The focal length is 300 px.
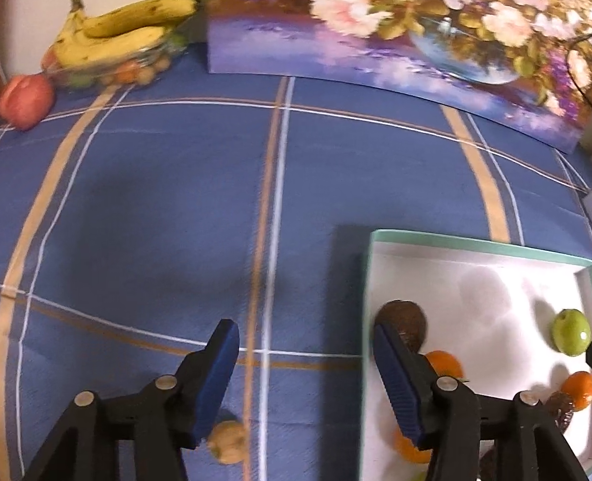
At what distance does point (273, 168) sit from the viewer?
0.764 feet

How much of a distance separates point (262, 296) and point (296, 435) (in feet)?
0.302

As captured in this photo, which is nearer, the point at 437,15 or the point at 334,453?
the point at 334,453

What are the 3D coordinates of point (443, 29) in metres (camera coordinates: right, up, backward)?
(0.166, 0.243, -0.240)

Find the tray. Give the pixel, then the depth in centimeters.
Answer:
(480, 243), 19.1 centimeters

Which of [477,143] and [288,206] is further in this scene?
[477,143]

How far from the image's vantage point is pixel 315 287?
0.194 metres

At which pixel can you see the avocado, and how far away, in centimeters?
(401, 319), 15.7 centimeters

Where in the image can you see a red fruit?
[24,100]

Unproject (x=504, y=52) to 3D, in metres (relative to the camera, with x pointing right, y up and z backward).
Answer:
(0.259, 0.239, -0.242)

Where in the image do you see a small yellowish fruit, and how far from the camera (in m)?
(227,440), 0.129 m

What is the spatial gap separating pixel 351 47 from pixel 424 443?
0.347 m

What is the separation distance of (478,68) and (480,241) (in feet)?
0.809

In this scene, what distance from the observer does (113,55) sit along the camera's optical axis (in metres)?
0.239

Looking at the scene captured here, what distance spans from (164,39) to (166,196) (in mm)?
212

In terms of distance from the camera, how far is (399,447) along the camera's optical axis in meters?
0.134

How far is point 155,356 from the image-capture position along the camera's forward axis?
16.2 centimetres

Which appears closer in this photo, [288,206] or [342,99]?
[288,206]

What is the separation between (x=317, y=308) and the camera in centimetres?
18.7

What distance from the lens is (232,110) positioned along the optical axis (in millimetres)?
265

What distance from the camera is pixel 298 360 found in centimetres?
17.1
